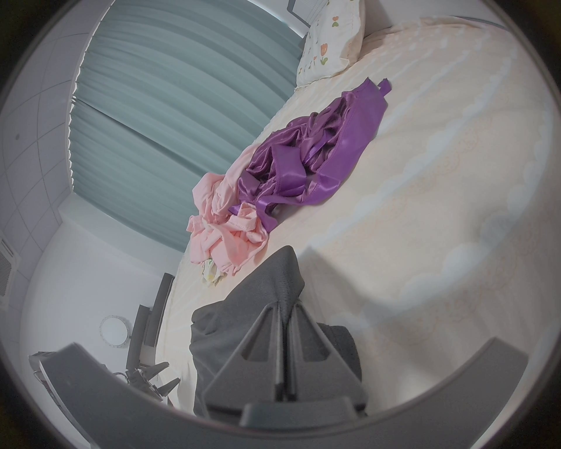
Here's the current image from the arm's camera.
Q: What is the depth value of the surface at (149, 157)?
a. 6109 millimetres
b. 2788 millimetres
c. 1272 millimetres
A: c
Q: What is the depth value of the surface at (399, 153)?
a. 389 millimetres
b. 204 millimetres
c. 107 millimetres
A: c
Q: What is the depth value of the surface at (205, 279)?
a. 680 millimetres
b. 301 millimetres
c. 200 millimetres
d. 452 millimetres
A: b
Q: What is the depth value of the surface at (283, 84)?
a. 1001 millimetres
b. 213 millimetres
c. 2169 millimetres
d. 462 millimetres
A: a
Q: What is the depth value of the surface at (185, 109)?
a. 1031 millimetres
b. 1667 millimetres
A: a
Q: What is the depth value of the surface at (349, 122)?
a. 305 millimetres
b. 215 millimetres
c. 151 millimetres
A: c
